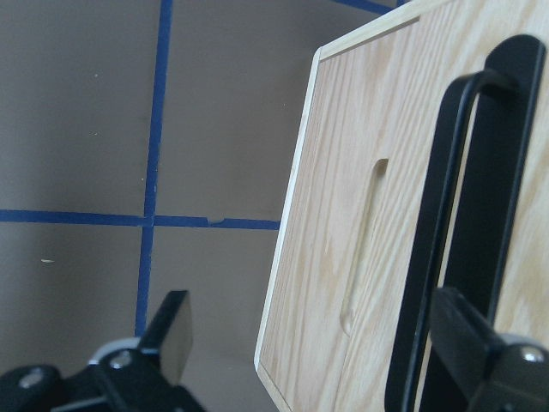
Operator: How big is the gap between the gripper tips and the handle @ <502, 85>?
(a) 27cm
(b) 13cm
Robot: b
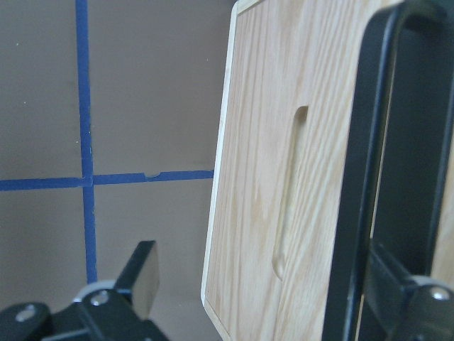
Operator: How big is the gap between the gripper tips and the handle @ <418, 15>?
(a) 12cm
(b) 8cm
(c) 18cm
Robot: a
